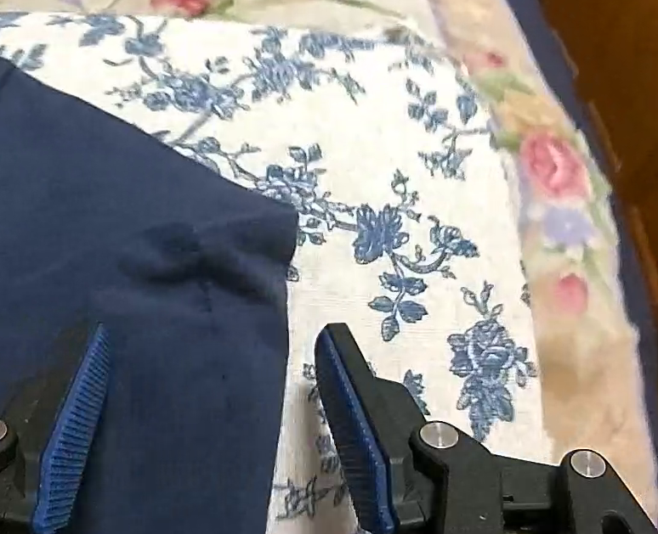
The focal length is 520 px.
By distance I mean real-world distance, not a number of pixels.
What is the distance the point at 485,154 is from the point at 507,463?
0.14m

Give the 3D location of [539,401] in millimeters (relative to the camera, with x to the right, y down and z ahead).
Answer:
(68, 43, 153)

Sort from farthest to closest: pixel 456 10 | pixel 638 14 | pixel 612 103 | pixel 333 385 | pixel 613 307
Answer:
pixel 612 103, pixel 638 14, pixel 456 10, pixel 613 307, pixel 333 385

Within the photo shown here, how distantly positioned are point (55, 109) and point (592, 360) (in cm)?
51.6

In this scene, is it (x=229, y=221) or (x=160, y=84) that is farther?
(x=160, y=84)

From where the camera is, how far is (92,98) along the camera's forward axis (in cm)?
18.1

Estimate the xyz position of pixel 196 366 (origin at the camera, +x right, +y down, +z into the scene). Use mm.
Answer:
(-33, 26, 132)

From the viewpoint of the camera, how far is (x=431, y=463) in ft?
0.26

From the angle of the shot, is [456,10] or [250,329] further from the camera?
[456,10]

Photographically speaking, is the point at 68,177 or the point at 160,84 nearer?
the point at 68,177

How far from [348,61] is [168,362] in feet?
0.50

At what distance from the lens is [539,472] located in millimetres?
83

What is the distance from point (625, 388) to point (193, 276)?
505mm

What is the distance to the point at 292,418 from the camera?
0.14 metres

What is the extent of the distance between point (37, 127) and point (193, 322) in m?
0.09

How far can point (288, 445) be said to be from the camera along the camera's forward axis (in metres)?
0.13

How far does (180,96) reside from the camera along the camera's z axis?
7.44 inches

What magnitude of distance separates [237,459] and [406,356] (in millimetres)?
58

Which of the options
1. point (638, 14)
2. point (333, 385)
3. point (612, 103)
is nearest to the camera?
point (333, 385)

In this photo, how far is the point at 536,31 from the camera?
32.84 inches

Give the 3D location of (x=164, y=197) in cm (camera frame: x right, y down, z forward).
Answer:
(-5.1, -2.1, 15.5)

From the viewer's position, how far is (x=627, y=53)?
1.19 meters

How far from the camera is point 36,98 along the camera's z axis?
6.48 inches
